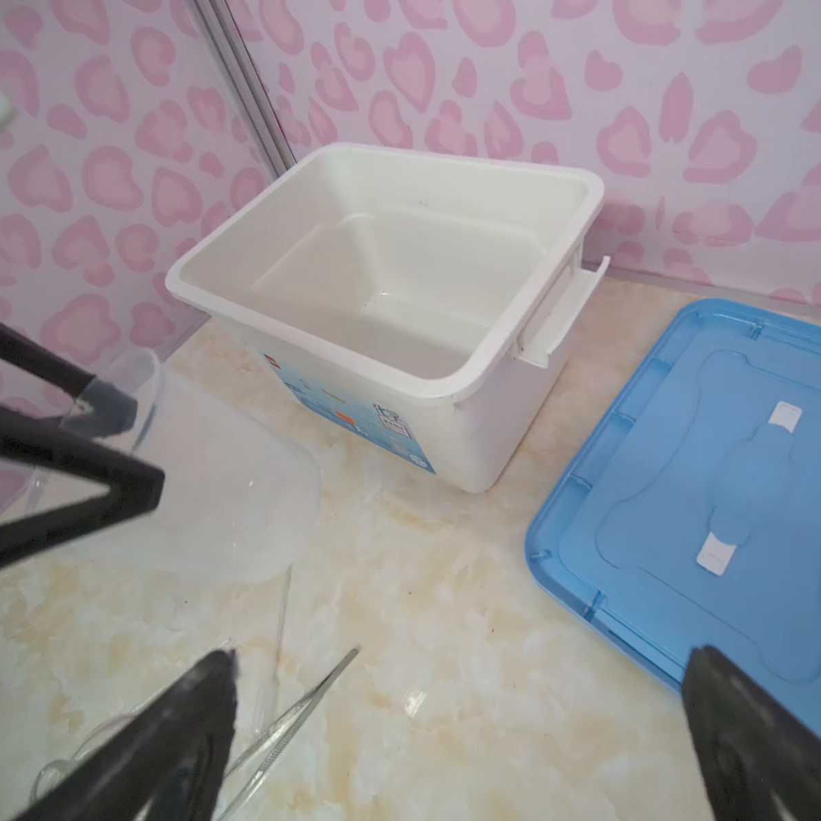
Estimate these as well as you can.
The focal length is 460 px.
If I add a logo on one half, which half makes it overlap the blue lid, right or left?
right
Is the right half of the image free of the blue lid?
no
